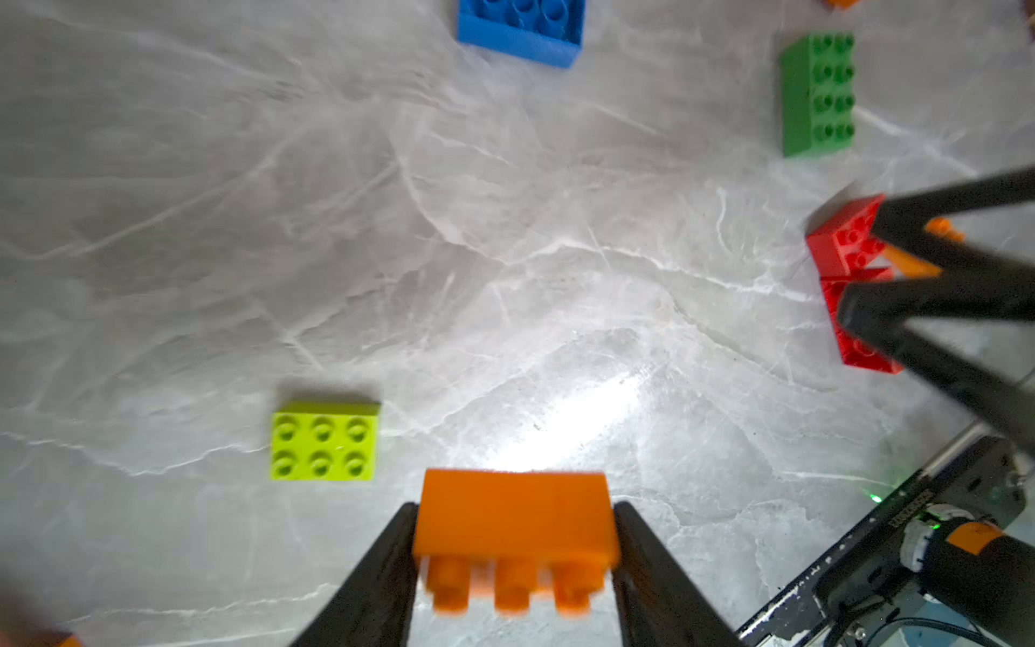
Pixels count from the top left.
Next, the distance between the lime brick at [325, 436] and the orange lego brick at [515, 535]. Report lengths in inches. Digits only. 5.4
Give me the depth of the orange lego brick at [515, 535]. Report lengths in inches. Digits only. 3.2
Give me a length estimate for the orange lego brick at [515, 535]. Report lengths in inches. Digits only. 1.8
